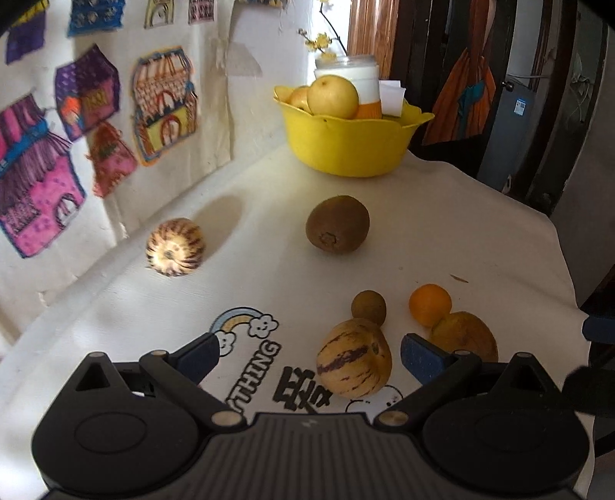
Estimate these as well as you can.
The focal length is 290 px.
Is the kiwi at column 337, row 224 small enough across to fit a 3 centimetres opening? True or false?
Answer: false
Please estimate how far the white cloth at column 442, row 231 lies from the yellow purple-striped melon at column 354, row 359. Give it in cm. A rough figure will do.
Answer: Roughly 22 centimetres in a straight line.
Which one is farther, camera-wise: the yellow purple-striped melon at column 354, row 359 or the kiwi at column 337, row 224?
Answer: Farther: the kiwi
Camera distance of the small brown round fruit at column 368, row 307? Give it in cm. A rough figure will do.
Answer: The small brown round fruit at column 368, row 307 sits about 20 centimetres away.
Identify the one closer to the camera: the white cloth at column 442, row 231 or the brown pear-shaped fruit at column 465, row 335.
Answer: That would be the brown pear-shaped fruit.
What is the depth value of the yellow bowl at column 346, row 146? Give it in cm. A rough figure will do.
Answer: Somewhere near 31 centimetres.
